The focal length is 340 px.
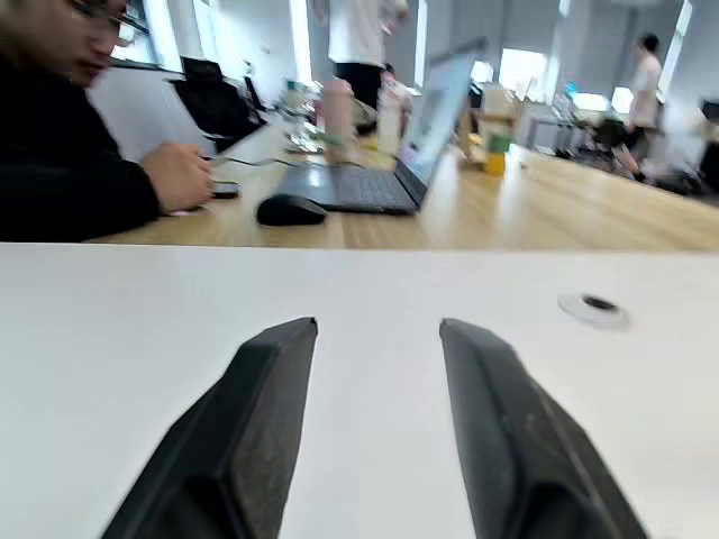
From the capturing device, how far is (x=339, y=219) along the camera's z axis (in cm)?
43.7

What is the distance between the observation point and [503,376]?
2.61 inches

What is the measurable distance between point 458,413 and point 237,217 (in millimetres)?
414

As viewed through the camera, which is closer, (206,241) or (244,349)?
(244,349)

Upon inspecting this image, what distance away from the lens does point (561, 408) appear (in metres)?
0.063

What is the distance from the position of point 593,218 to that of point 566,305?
0.299 metres

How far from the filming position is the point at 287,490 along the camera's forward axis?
71 mm

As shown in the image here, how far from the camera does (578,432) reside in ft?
0.198

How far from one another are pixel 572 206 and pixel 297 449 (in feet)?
1.985

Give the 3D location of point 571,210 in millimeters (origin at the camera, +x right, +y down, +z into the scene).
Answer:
(315, -127, 525)

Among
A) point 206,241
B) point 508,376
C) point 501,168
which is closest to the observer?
point 508,376

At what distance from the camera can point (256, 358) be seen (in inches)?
2.77

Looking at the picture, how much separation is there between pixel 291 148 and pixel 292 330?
83.4 cm

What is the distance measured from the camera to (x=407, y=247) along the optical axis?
0.376 m

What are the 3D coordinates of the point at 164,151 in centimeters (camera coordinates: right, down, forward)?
(-25.6, -18.0, 43.2)

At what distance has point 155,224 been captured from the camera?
0.404m
